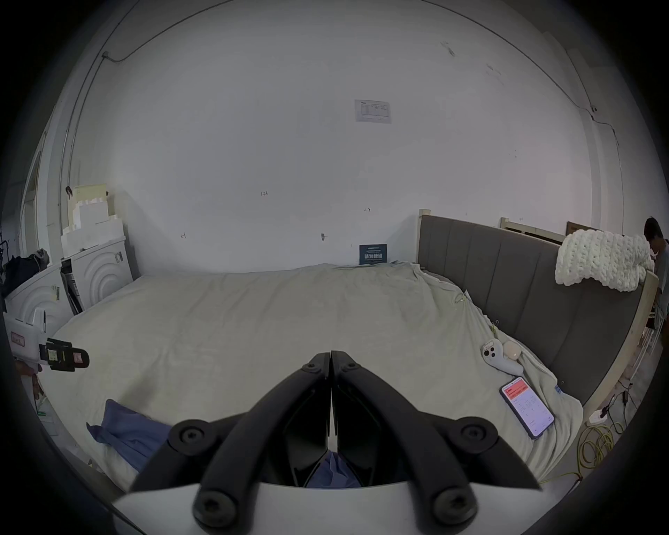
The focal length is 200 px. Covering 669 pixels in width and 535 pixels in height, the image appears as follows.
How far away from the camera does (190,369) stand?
39.1 centimetres

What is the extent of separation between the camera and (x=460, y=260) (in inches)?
27.90

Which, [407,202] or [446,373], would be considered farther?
[407,202]

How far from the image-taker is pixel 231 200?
1.078 metres

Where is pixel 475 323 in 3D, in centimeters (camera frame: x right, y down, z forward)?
(44.0, 17.2, 50.5)

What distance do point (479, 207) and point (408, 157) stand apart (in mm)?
673

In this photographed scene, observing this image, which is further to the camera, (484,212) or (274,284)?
(484,212)

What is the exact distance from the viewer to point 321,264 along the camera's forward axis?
4.059ft

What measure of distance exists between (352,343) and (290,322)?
8.87 inches

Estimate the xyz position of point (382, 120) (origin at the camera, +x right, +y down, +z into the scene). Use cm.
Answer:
(29.4, -91.5, 98.3)

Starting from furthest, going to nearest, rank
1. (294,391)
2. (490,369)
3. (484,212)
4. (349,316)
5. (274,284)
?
1. (484,212)
2. (274,284)
3. (349,316)
4. (490,369)
5. (294,391)

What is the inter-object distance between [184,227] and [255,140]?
29.61 inches

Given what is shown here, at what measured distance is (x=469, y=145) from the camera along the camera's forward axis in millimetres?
1033

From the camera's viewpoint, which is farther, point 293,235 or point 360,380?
point 293,235

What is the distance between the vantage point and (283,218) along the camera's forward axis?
1.142 meters

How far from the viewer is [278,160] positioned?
1029 millimetres

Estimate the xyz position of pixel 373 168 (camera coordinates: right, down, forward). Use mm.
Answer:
(231, -599, 1081)

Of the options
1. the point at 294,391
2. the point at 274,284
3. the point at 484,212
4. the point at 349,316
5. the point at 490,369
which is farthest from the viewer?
the point at 484,212

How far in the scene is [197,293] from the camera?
828 millimetres

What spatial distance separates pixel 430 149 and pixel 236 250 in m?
1.427

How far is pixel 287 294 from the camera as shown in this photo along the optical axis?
821 mm

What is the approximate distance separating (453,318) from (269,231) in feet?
3.486

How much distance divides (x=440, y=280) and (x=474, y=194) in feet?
2.884
